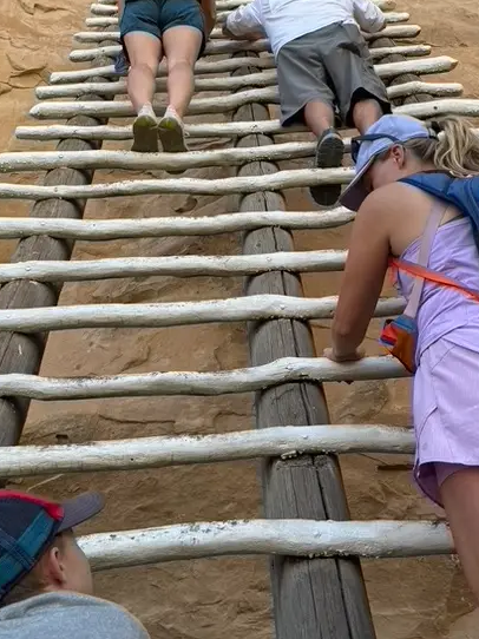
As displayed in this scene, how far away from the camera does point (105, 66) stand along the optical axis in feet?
9.78

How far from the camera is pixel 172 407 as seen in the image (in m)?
2.09

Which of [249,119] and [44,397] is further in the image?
[249,119]

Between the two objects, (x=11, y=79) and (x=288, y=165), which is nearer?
(x=288, y=165)

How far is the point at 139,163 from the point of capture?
2.27 meters

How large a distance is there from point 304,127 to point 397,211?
3.50 feet

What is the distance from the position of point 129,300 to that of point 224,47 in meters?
1.06

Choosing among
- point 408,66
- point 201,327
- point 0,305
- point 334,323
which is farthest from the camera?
point 408,66

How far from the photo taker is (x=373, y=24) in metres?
2.88

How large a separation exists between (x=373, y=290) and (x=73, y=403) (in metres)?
0.91

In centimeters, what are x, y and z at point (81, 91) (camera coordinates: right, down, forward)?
(-46, -66, 273)

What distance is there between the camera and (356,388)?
6.85 feet

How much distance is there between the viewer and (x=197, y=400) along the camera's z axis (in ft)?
6.90

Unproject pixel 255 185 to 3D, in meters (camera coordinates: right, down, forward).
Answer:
(0.04, -0.30, 2.13)

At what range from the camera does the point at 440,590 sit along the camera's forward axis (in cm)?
179

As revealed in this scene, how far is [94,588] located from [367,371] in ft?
2.33

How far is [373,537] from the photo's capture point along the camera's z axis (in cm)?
124

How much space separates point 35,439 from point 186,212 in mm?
789

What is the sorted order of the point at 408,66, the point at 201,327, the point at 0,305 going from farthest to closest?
the point at 408,66 > the point at 201,327 > the point at 0,305

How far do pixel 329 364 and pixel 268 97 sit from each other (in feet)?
4.11

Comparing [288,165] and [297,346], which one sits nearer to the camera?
[297,346]

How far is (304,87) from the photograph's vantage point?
2384 mm

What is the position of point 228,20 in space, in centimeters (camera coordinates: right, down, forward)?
(-3, -92, 286)
